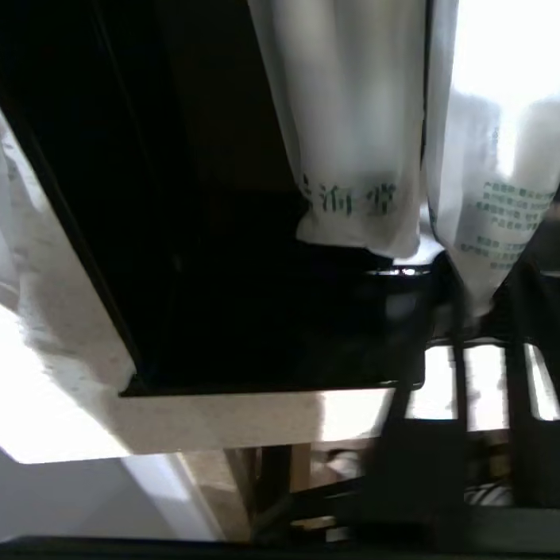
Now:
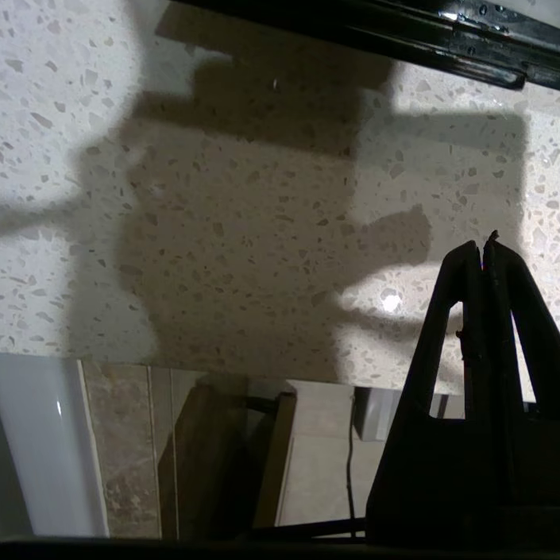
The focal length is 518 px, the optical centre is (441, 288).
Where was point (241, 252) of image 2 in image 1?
[236, 391]
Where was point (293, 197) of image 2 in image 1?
hidden
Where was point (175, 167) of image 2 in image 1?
hidden
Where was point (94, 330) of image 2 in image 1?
[137, 442]
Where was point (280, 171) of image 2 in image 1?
hidden
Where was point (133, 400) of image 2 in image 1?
hidden
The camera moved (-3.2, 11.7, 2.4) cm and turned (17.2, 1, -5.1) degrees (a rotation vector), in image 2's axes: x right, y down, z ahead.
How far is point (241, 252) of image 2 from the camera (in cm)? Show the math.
In image 1: (236, 391)
Lens distortion: small
Without the rotation = (236, 391) rotated by (-17.2, -1, 5.1) degrees = (185, 547)
Disparity in y = 547 - 252 = 295 px
Pixels from centre = 547 - 288 = 259 px
Depth = (focal length × move down - pixels from centre × move ahead) / disparity = (518 × 11.7 - 259 × 2.4) / 295 = (6060.6 - 621.6) / 295 = 5439 / 295 = 18.4 cm
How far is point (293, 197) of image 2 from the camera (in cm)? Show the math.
In image 1: hidden, so can't triangulate
Depth by eye ≈ 17.5 cm
